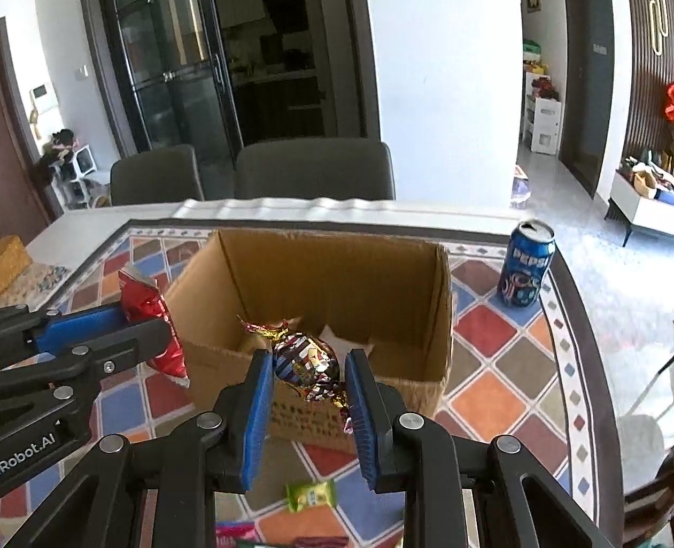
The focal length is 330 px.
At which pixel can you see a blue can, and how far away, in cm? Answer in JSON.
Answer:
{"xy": [525, 270], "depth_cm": 35.6}

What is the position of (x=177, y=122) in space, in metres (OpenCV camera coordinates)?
(-0.871, -0.846, 1.532)

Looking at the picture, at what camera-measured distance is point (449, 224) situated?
1.870 ft

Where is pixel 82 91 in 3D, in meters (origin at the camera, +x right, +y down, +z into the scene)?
(-1.508, -1.115, 1.311)

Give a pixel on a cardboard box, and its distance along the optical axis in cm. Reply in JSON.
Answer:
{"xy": [335, 287], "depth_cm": 33.4}

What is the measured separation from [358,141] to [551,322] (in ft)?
1.656

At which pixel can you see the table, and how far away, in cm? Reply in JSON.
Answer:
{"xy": [508, 383], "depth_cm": 31.7}

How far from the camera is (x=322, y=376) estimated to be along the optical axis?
112mm

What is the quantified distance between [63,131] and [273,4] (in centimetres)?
240.3

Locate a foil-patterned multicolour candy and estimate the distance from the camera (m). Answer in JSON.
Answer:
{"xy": [307, 364], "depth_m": 0.112}

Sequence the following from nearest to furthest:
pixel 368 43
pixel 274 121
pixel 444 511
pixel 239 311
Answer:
pixel 444 511
pixel 239 311
pixel 368 43
pixel 274 121

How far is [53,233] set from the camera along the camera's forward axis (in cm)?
76.2

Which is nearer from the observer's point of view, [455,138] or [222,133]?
[455,138]

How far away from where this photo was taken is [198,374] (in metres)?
0.240

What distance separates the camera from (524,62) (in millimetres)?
2623

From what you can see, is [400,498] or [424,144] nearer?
[400,498]

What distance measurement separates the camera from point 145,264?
557 millimetres

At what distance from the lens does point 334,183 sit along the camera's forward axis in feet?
2.237

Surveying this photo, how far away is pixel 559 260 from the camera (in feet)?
1.493

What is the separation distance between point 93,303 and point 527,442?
0.679 meters

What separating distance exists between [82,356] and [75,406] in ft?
0.079
